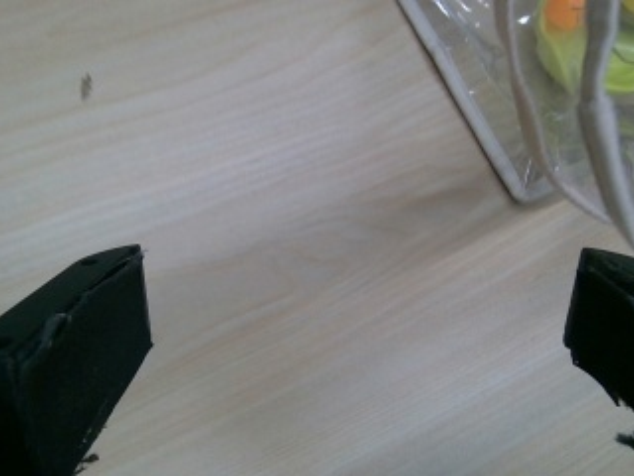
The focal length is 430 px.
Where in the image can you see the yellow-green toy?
[629,46]

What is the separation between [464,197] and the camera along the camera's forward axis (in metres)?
0.258

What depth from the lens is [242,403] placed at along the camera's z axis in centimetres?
22.0

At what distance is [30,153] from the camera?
23.1 centimetres

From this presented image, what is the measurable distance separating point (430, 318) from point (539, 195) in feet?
0.333

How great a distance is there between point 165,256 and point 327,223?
3.55 inches

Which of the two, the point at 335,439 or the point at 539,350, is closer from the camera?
the point at 335,439

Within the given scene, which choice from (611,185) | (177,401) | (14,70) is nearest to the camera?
(611,185)

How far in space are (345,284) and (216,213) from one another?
81 millimetres

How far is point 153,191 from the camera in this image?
0.236 meters

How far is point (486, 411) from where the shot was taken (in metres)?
0.234

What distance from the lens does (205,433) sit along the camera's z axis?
0.215 meters

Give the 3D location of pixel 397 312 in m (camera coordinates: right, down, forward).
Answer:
(0.045, 0.041, 0.239)

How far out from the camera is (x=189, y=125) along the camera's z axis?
24.5 cm

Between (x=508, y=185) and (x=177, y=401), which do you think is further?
(x=508, y=185)

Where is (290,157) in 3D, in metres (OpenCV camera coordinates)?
(-0.015, -0.046, 0.249)

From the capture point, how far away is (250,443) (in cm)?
21.6

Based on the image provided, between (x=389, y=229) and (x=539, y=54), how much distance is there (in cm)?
15.4
